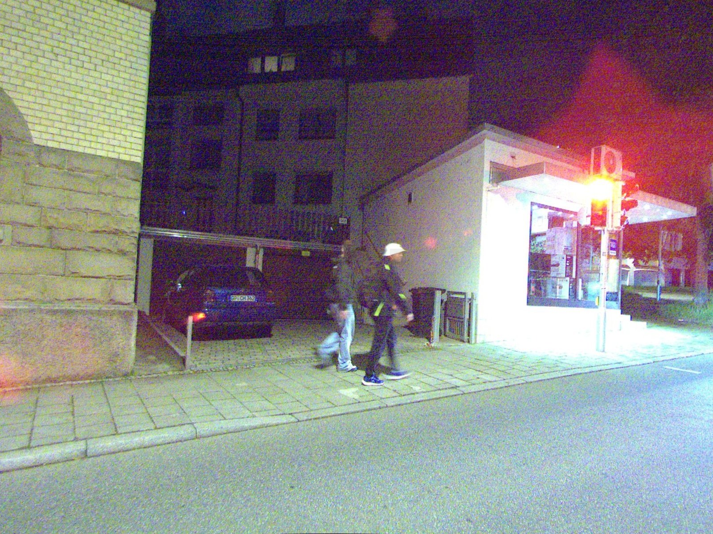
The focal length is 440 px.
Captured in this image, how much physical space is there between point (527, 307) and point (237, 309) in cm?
632

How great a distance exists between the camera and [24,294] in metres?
4.85

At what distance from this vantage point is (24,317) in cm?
479

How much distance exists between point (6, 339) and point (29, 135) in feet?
7.38

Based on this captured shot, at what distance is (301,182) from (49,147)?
15.3 metres

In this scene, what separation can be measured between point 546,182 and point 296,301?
7.48m

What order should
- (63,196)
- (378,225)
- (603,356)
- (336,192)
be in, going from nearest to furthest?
(63,196)
(603,356)
(378,225)
(336,192)

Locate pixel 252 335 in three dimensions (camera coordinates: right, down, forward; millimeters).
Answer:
(-2082, 1309, 8629)

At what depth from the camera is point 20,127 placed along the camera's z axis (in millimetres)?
4843

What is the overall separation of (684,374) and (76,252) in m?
8.76

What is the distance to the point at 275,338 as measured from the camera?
8295mm

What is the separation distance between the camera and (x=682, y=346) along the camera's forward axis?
937 centimetres

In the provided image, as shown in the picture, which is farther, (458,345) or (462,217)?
(462,217)

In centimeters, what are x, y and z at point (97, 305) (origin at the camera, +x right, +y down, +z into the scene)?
(-317, 45, 520)

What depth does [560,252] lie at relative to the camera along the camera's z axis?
11060 mm

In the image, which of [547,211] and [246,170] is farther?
[246,170]

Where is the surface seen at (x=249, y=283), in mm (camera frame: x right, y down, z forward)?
(-2021, 298, 8152)

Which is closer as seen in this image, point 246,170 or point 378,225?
point 378,225

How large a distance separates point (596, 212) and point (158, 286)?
10.5 metres

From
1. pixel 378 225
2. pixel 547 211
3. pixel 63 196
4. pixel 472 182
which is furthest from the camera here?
pixel 378 225

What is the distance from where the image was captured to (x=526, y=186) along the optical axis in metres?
9.67

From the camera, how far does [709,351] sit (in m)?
9.18

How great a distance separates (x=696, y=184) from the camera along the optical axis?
17284mm
